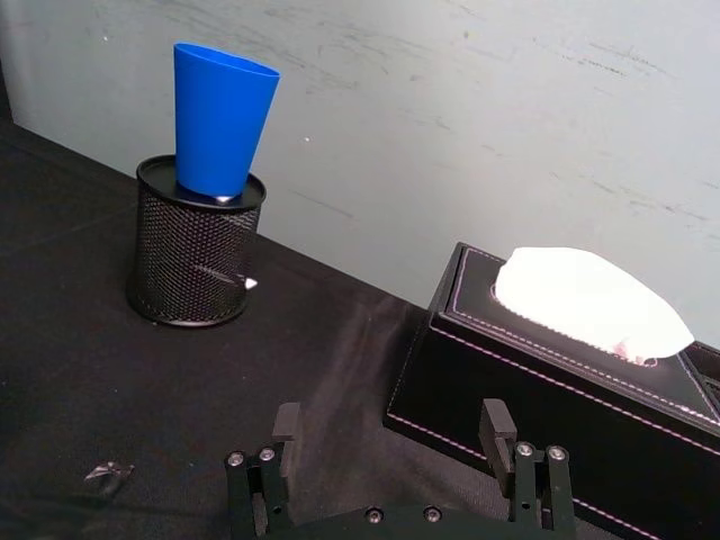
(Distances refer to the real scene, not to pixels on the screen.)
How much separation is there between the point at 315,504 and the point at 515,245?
0.51 metres

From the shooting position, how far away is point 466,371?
251 millimetres

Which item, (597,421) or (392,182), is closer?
(597,421)

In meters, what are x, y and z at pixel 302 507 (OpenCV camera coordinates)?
(-0.029, 0.121, 0.224)

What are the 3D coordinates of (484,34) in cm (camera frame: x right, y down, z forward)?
(15.8, -29.9, 55.6)

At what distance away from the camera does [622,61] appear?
516mm

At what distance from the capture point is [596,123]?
549 mm

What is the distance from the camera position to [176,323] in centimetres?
30.8

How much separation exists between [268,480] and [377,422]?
0.548ft

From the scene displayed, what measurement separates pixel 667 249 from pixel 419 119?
1.218 feet

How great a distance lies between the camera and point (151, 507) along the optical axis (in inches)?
8.01

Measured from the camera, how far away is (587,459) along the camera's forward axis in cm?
25.1

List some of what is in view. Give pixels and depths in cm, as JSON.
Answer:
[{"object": "black tissue box", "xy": [564, 381], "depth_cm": 23.6}, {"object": "blue cup", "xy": [223, 117], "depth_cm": 25.6}]

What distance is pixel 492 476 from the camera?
277 mm

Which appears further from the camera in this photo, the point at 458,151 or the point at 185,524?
the point at 458,151

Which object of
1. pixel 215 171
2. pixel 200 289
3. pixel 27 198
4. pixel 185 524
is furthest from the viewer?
pixel 27 198

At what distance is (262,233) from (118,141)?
1.095ft

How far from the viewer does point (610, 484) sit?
254 millimetres
